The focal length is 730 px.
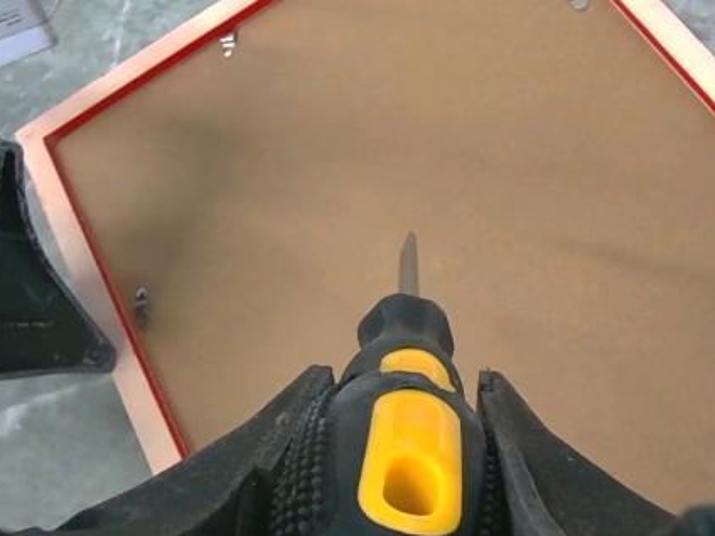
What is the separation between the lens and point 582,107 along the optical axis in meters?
0.364

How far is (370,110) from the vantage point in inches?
15.67

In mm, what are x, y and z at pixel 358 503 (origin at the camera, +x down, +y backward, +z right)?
(29, -91, 0)

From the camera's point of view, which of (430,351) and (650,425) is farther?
(650,425)

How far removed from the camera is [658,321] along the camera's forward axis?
12.52 inches

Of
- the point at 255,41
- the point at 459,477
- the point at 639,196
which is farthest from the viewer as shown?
the point at 255,41

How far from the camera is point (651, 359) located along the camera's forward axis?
1.027ft

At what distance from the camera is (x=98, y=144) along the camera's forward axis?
1.455 ft

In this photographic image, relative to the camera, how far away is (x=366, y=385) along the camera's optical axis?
0.379ft

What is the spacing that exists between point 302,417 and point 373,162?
0.285 metres

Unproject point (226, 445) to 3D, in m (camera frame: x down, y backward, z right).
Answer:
(0.024, -0.102, -0.018)

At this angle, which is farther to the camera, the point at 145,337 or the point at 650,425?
the point at 145,337

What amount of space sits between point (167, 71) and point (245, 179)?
9.4 centimetres

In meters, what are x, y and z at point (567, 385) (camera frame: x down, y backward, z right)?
(0.053, -0.320, 0.095)

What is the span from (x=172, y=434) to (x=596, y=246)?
22.4 cm

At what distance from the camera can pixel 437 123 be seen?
384 mm

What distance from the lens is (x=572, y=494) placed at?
0.262 feet

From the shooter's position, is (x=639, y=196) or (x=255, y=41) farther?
(x=255, y=41)

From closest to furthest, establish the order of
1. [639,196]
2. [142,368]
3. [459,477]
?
1. [459,477]
2. [639,196]
3. [142,368]

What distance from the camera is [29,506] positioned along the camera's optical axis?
0.389 m

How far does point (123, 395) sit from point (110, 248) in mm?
84

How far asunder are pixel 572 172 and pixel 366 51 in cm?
13.7

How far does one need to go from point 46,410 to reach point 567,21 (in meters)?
0.346
